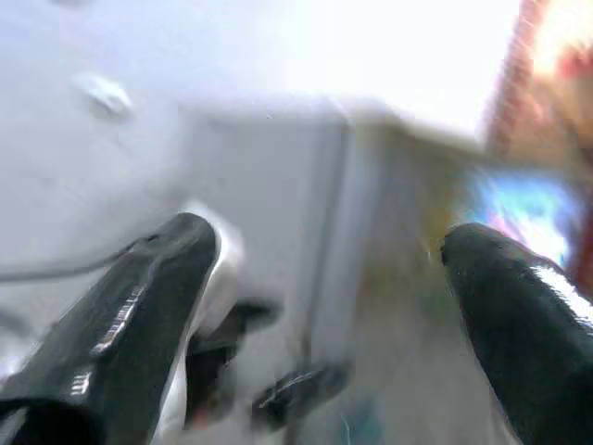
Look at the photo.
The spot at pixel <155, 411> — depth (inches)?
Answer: ~2.8in.
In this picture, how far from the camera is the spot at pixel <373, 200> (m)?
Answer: ~0.371m.
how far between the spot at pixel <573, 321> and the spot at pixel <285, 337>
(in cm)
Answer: ~30.6cm.
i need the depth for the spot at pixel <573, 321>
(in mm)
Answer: ~60mm.
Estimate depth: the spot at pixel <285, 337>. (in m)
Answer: ~0.346m.
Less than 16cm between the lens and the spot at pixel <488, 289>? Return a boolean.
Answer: True
